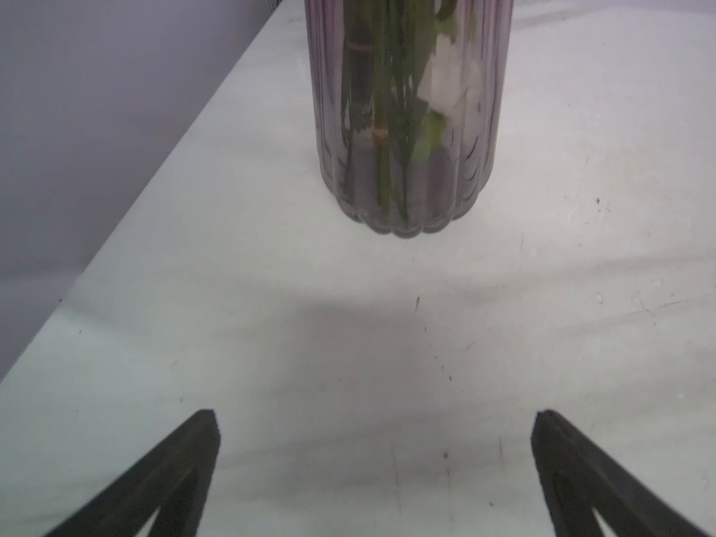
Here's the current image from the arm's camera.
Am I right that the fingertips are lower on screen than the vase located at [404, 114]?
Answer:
yes
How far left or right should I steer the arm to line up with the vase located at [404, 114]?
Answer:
1.0 centimetres to the right
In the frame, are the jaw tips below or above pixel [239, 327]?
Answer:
below
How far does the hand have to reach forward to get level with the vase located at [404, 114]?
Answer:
7.4 centimetres
